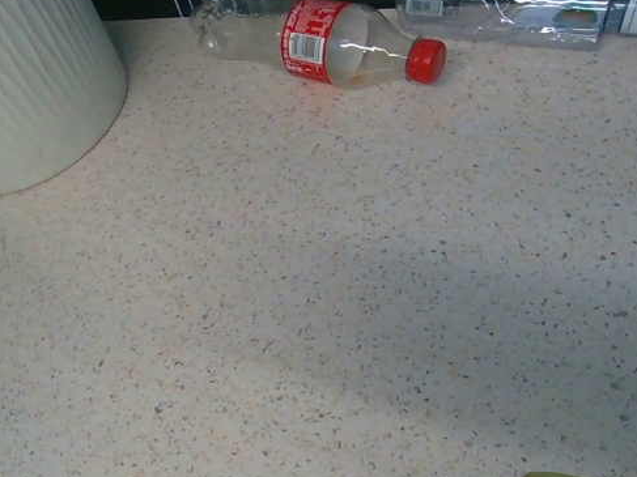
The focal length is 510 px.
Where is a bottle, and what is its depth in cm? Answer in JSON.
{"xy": [340, 43], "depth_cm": 40.0}
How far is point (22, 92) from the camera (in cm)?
43.0
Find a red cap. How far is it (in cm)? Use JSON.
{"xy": [427, 55], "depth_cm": 37.2}
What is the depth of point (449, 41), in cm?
43.2
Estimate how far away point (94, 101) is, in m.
0.485
